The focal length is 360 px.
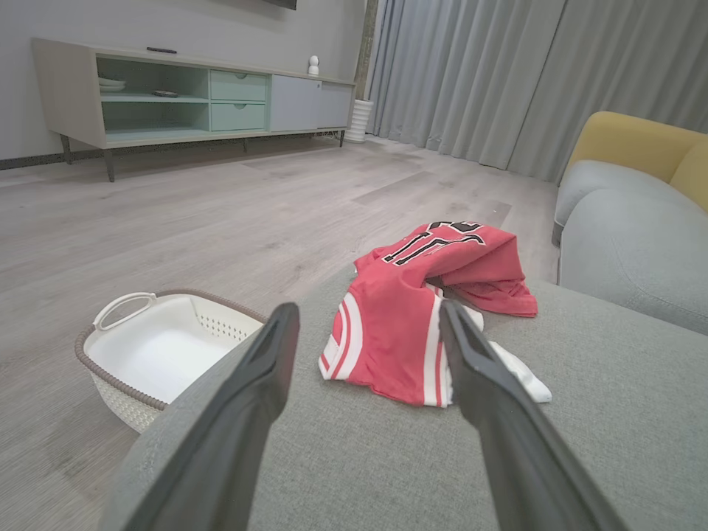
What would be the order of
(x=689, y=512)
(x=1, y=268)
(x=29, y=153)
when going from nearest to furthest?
(x=689, y=512), (x=1, y=268), (x=29, y=153)

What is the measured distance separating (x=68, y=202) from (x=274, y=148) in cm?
152.2

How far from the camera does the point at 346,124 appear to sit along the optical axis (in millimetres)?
3047

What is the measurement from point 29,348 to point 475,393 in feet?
3.075

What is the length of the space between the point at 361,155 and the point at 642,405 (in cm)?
285.0

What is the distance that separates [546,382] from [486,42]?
12.565 feet

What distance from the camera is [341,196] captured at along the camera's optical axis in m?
1.893

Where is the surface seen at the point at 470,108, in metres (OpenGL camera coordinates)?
(1.134, 1.531, -3.531)

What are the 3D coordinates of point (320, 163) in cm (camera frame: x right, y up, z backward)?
(-22.4, 68.7, -247.2)

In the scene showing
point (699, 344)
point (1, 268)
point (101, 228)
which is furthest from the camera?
point (101, 228)

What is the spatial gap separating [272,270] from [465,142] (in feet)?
10.339

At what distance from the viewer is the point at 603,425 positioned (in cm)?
25.4

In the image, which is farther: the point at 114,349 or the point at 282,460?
the point at 114,349

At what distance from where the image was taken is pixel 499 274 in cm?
37.0

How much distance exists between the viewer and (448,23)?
3.376 m

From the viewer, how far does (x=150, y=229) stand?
49.02 inches

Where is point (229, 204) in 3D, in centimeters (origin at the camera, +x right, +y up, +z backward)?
(-52.3, 25.6, -155.0)

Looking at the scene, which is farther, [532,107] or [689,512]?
[532,107]

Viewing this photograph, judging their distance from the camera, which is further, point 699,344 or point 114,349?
point 114,349

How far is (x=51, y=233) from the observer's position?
3.677 ft

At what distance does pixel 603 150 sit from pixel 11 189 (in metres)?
3.267

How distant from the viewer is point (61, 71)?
1401 mm

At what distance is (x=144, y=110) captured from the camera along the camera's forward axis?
1.782 metres
